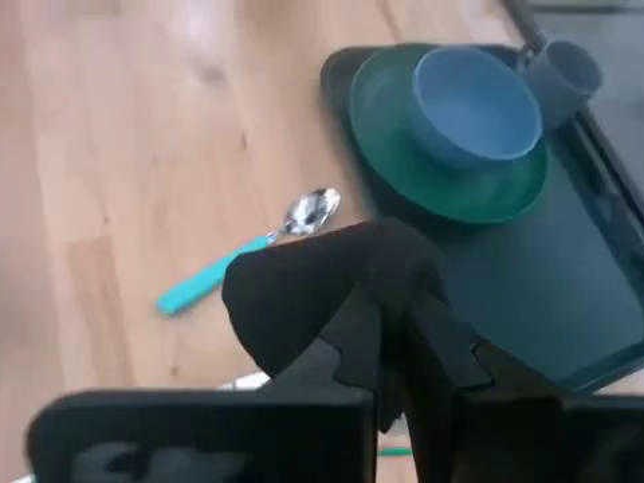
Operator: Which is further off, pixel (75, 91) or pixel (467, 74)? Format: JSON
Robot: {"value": "pixel (467, 74)"}
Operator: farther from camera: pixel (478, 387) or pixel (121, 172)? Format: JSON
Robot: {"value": "pixel (121, 172)"}
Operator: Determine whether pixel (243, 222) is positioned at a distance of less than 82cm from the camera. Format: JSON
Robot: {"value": true}
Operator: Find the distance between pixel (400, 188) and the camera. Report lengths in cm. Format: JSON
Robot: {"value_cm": 45.0}
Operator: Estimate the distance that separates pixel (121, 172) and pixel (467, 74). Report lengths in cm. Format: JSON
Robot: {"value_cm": 39.3}
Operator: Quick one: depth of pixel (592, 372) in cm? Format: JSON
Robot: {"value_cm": 43.4}
